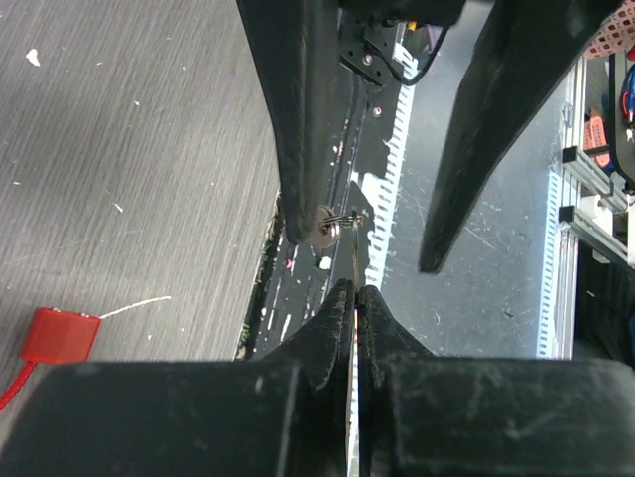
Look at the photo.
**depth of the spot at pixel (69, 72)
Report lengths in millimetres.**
303 millimetres.

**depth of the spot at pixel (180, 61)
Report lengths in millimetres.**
347 millimetres.

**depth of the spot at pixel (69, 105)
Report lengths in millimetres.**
301 millimetres.

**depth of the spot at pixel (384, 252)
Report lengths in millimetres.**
451 millimetres.

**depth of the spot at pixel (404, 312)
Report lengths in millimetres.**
459 millimetres.

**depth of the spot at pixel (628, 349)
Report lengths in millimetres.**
996 millimetres.

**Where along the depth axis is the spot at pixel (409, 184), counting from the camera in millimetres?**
484 millimetres.

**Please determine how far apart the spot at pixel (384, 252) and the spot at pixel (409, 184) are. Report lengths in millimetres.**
91 millimetres.

